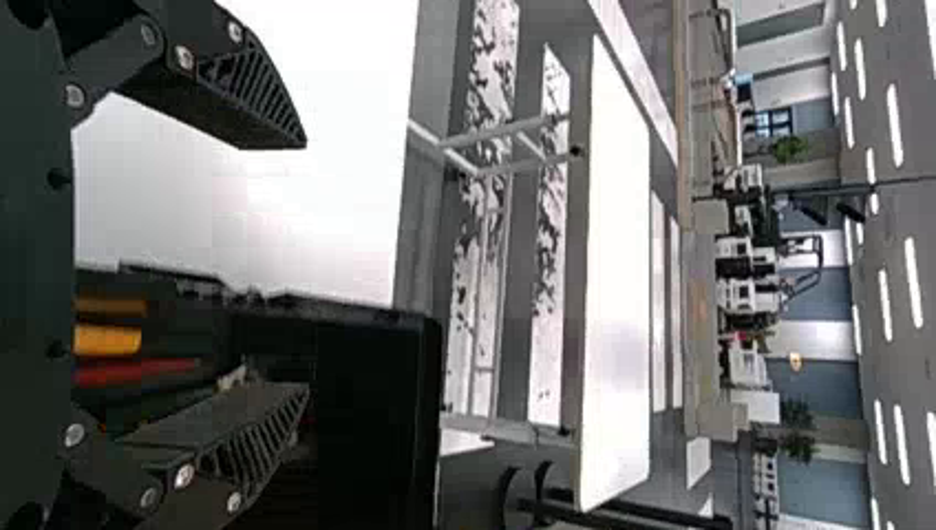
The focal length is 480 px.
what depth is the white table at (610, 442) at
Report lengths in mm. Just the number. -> 1196
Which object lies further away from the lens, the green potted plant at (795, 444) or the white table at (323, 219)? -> green potted plant
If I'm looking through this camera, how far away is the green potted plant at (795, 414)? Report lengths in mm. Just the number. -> 10284
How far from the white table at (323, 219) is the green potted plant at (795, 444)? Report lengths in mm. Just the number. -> 12667
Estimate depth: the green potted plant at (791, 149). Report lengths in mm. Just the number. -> 9683
